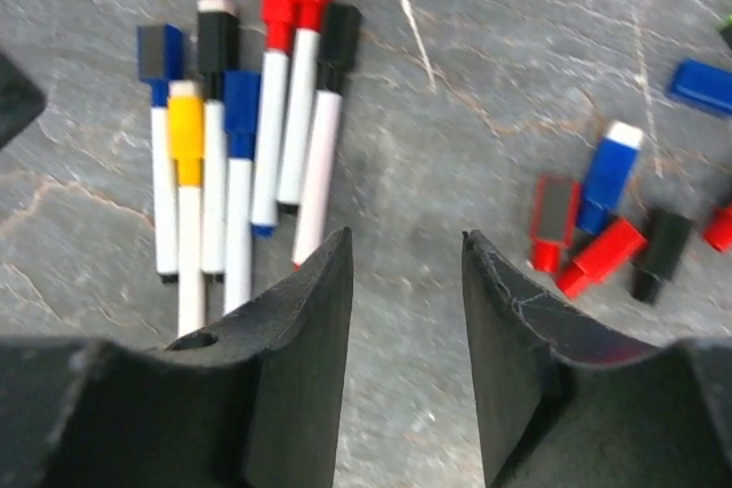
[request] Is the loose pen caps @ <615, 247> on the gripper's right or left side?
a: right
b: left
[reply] a
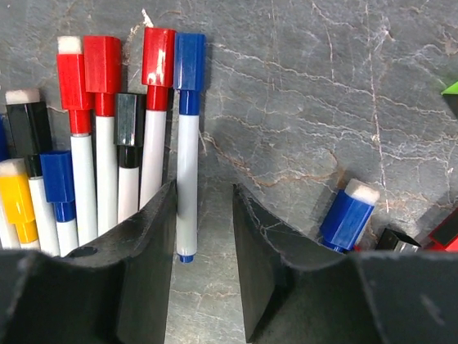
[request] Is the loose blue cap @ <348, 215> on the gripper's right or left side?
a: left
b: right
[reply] b
